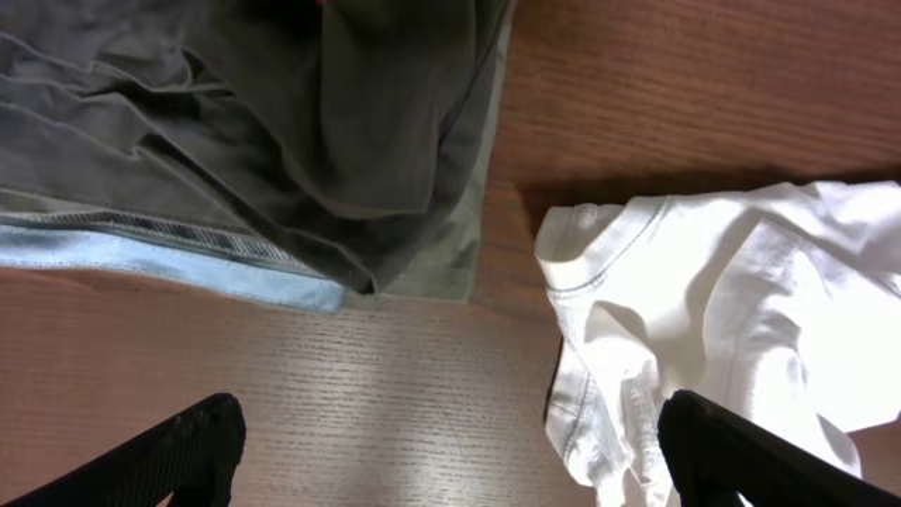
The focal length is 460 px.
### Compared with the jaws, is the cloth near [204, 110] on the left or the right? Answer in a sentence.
From the hand's current position, the cloth near [204, 110] is to the left.

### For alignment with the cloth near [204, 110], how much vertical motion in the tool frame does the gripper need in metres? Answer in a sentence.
The up/down move of the end effector in its own frame that lines it up with the cloth near [204, 110] is 0.049 m up.

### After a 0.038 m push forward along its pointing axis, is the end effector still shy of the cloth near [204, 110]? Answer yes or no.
Yes

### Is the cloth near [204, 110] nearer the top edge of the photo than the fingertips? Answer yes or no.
Yes.

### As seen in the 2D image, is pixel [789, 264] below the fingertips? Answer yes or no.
No.

